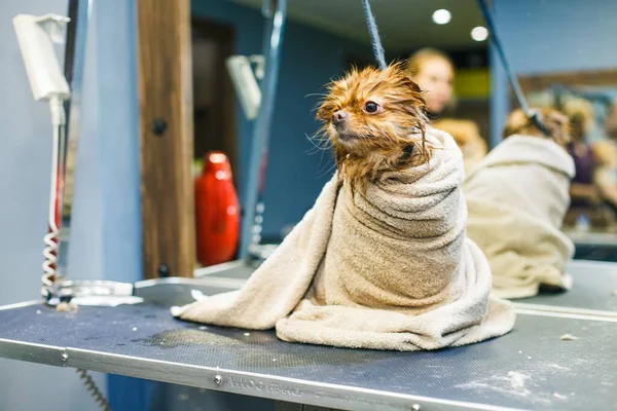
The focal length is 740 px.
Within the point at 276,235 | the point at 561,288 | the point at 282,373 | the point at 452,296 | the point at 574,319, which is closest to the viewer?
the point at 282,373

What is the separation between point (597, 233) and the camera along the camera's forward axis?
2.02 m

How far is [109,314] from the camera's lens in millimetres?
1456

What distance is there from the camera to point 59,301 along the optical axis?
155 centimetres

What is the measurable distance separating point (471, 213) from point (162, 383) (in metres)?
0.88

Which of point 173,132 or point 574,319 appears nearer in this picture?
point 574,319

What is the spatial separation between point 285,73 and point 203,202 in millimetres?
452

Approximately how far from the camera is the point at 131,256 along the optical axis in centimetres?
193

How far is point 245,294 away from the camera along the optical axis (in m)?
1.30

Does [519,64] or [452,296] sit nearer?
[452,296]

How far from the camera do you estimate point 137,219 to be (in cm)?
194

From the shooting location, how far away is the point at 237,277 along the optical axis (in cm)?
197

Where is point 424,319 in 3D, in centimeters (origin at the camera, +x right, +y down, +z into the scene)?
(18, 17, 113)

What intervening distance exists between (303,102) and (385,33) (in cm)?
56

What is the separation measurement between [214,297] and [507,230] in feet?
2.40

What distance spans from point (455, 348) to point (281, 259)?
347 millimetres

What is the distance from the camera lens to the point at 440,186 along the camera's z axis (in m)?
1.10

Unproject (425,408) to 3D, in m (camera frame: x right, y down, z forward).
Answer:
(0.14, 0.24, 0.87)

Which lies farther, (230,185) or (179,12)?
(230,185)

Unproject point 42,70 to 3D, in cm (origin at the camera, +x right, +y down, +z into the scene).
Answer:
(-56, -28, 155)

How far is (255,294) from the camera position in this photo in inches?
51.3

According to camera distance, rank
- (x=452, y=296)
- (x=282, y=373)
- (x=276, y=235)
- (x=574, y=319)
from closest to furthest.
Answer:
(x=282, y=373), (x=452, y=296), (x=574, y=319), (x=276, y=235)

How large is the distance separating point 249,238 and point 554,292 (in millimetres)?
939
